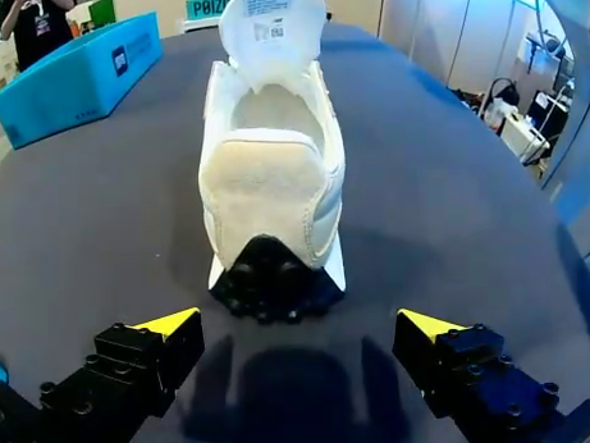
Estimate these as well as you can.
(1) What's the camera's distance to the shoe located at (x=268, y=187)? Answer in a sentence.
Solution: The range from the camera to the shoe located at (x=268, y=187) is 0.109 meters.
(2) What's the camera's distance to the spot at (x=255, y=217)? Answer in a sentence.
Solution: The range from the camera to the spot at (x=255, y=217) is 0.118 meters.
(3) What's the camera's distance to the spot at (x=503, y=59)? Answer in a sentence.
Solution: The range from the camera to the spot at (x=503, y=59) is 1.637 meters.
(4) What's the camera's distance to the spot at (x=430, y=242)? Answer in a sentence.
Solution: The range from the camera to the spot at (x=430, y=242) is 0.211 meters.
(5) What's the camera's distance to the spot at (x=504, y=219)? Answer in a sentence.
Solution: The range from the camera to the spot at (x=504, y=219) is 0.226 meters.
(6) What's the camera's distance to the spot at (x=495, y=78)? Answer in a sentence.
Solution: The range from the camera to the spot at (x=495, y=78) is 1.783 meters.
